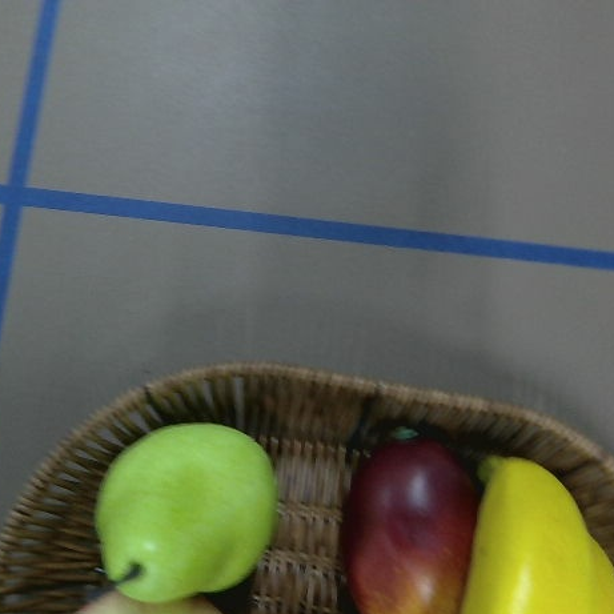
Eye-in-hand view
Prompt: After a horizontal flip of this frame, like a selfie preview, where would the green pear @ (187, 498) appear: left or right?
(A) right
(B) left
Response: (A) right

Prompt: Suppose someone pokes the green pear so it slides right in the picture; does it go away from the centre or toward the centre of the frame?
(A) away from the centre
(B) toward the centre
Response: (B) toward the centre

